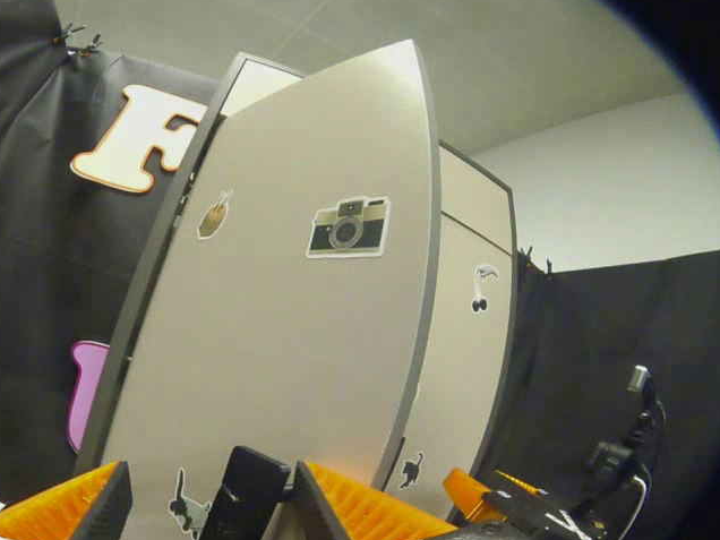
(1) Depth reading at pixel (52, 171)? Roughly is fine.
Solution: 460 millimeters.
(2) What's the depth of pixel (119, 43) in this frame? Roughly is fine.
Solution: 1392 millimeters.
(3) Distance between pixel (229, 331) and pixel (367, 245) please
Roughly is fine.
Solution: 100 millimeters.
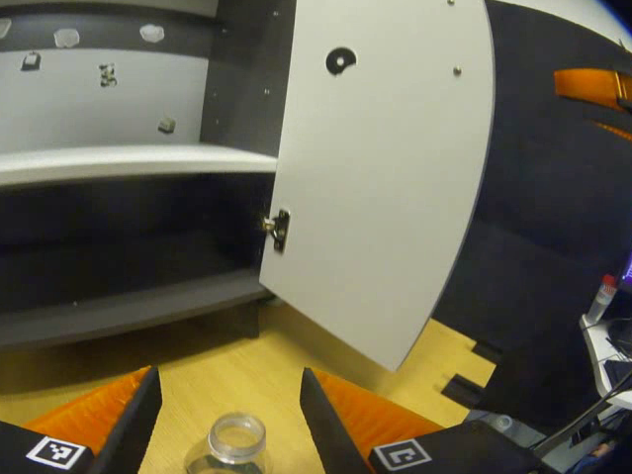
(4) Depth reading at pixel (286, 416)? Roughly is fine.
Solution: 330 millimeters.
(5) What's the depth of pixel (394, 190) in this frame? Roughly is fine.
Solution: 279 millimeters.
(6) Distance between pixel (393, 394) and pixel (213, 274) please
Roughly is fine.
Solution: 328 millimeters.
